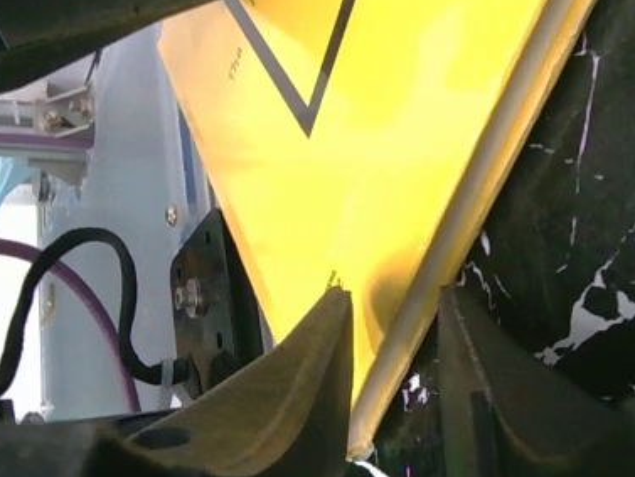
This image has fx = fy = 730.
Input: Would the spot at pixel <600, 218> be farther from the viewpoint than the spot at pixel <307, 432>?
Output: Yes
Input: Depth estimate for the spot at pixel <433, 405>, please. Answer in cm.
Output: 16.2 centimetres
Input: Which is closer to where the photo was taken from, the spot at pixel <216, 24> or the spot at pixel <492, 246>?
Output: The spot at pixel <492, 246>
Input: Quick one: the spot at pixel <413, 317> nearer the lens than the spot at pixel <261, 36>?
Output: Yes
Input: Estimate the true distance between the spot at pixel <600, 218> and the spot at pixel <492, 246>. Answer in cm.
Output: 2.8 centimetres
Input: How far from the spot at pixel <433, 405> is the spot at pixel <413, 317>? Answer in cm.
Output: 2.1 centimetres
